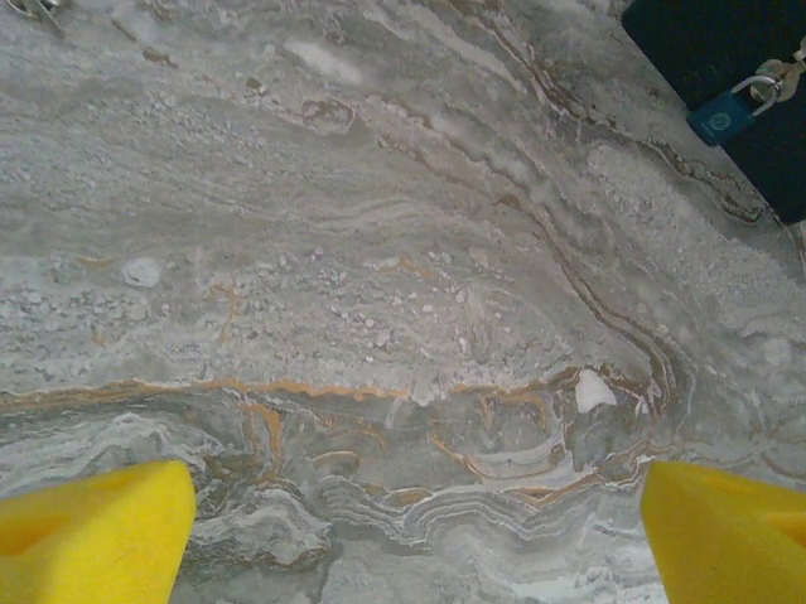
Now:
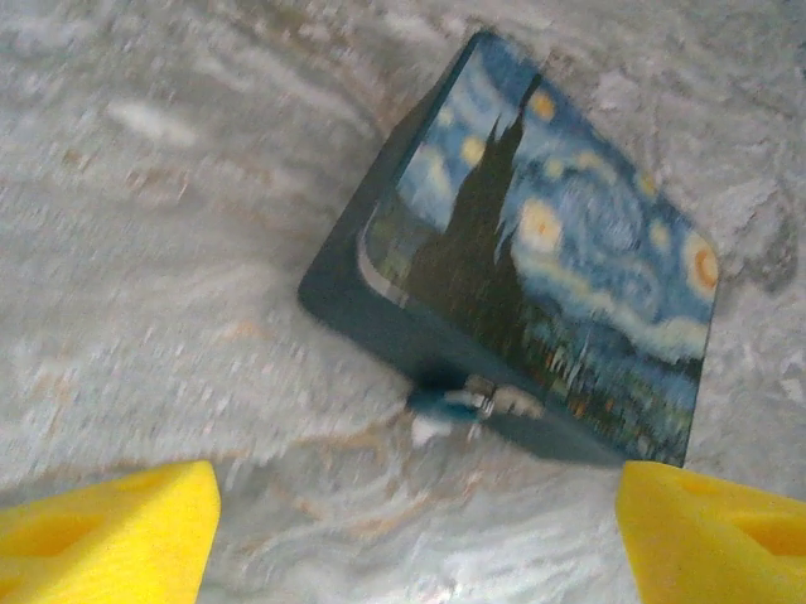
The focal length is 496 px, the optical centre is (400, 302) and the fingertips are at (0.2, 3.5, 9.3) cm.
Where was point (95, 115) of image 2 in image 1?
[274, 50]
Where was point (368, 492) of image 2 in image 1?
[532, 456]
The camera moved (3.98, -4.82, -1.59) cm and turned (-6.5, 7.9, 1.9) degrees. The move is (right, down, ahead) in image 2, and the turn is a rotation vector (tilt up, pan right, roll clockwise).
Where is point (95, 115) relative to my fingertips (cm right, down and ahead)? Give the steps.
Match in image 1: (274, 50)
Lens distortion: small
With the camera's turn undone = (274, 50) rotated by (6.5, -7.9, -1.9) degrees = (176, -35)
Disparity in y = -35 - 115 = -150 px
Pixels from centre = -35 - 302 = -337 px
Depth = (focal length * move down - pixels from centre * move ahead) / disparity = (496 * (-4.82) - (-337) * (-1.59)) / (-150) = (-2390.72 - 535.83) / (-150) = -2926.55 / (-150) = 19.5 cm
Right of the camera ~ -12.2 cm
Down from the camera ~ -7.5 cm
Offset = (right, down, depth) - fingertips = (-12.2, -7.5, 19.5) - (0.2, 3.5, 9.3) = (-12.4, -11.0, 10.2) cm
Between the fingers? no
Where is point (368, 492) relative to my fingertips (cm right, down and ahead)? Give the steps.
Match in image 1: (532, 456)
Lens distortion: small
With the camera's turn undone = (532, 456) rotated by (6.5, -7.9, -1.9) degrees = (462, 390)
Disparity in y = 390 - 492 = -102 px
Pixels from centre = 390 - 302 = 88 px
Depth = (focal length * move down - pixels from centre * move ahead) / disparity = (496 * (-4.82) - 88 * (-1.59)) / (-102) = (-2390.72 - (-139.92)) / (-102) = -2250.8 / (-102) = 22.1 cm
Right of the camera = (x - centre x) * depth / focal length = (368 - 400) * 22.1 / 496 = -1.4 cm
Down from the camera = (y - centre y) * depth / focal length = (492 - 302) * 22.1 / 496 = 8.5 cm
Offset = (right, down, depth) - fingertips = (-1.4, 8.5, 22.1) - (0.2, 3.5, 9.3) = (-1.6, 5.0, 12.8) cm
Between the fingers? no
